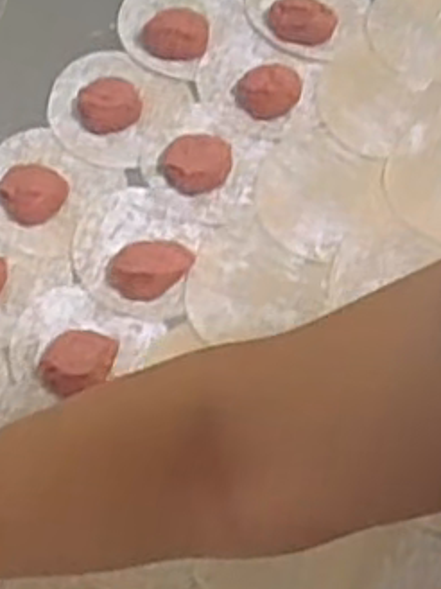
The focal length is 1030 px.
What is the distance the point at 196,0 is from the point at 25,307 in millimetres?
219

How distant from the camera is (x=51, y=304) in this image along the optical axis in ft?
1.90

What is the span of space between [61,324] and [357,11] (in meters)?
0.26

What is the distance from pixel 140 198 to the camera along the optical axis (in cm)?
59.7

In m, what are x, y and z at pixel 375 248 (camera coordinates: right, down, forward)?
(0.088, -0.026, 0.581)

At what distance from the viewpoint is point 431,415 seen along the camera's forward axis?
1.050ft

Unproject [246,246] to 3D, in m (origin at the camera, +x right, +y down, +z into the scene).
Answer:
(0.015, -0.027, 0.584)

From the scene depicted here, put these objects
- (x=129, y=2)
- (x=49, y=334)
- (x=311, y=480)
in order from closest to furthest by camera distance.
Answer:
1. (x=311, y=480)
2. (x=49, y=334)
3. (x=129, y=2)

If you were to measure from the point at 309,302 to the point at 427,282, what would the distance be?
9.73 inches

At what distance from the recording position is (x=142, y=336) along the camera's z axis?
0.57m

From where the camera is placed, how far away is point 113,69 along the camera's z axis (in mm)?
629

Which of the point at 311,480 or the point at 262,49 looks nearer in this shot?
the point at 311,480

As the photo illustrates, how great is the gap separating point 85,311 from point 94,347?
0.03m

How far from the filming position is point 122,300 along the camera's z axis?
577 millimetres

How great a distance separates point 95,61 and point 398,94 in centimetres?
18.6

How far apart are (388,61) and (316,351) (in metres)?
0.33

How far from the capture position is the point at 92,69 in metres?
0.63

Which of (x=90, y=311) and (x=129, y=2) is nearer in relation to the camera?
(x=90, y=311)

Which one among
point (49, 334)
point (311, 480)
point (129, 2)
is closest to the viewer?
point (311, 480)

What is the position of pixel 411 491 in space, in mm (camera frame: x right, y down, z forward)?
(59, 61, 326)

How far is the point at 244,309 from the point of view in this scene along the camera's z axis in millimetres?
572

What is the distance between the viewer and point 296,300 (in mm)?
571

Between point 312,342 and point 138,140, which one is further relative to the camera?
point 138,140
